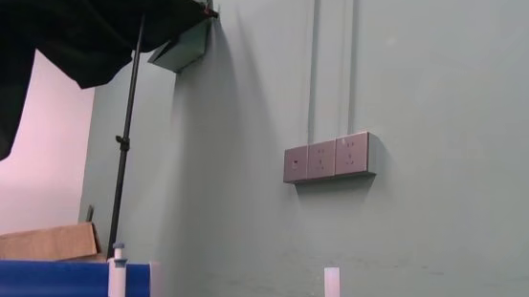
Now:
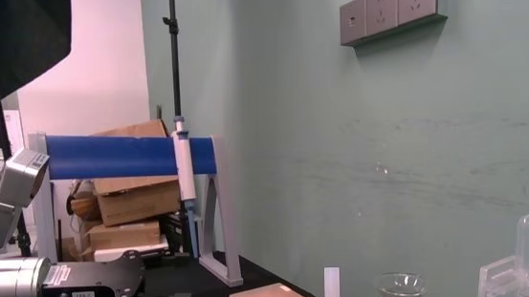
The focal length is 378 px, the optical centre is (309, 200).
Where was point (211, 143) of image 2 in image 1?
[149, 270]
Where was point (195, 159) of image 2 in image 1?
[129, 287]
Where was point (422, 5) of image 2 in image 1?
[355, 162]
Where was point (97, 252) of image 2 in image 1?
out of view
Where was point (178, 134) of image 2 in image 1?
[115, 261]
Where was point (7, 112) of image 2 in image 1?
out of view
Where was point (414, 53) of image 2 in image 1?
[348, 199]
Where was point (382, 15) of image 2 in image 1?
[321, 164]
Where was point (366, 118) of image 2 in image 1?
[303, 250]
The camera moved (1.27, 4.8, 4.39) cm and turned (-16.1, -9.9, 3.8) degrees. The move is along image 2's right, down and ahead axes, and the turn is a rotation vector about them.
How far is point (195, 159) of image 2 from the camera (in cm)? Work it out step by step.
Same point in image 1: (129, 287)
Lens distortion: small
Corrected for the turn = (129, 287) rotated by (16.1, 9.9, -3.8) degrees = (210, 186)
Shift in y = 186 - 159 = 27 px
Pixels from centre = 186 - 200 = -14 px
Depth = (focal length * move down - pixels from centre * move ahead) / shift = (378 * 4.8 - (-14) * 4.39) / 27 = (1814.4 - (-61.46)) / 27 = 1875.86 / 27 = 69.5 cm
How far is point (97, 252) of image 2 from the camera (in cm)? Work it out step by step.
Same point in image 1: out of view, so can't triangulate
Estimated depth: about 169.2 cm
